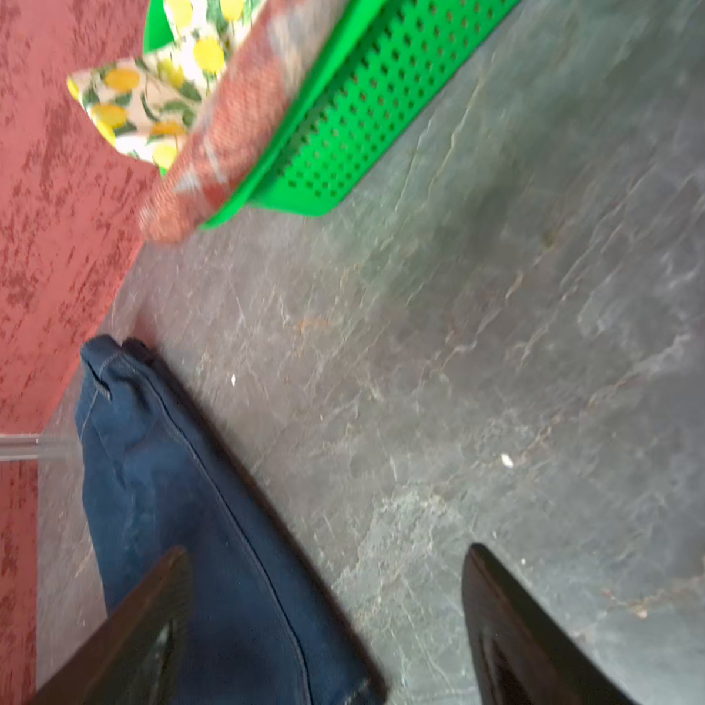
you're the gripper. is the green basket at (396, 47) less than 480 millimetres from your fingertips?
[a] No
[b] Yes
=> b
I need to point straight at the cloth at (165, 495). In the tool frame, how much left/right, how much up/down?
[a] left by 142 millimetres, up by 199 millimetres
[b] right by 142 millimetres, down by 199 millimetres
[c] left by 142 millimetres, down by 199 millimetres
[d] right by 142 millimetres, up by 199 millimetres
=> c
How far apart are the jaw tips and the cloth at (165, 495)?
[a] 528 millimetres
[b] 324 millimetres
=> b
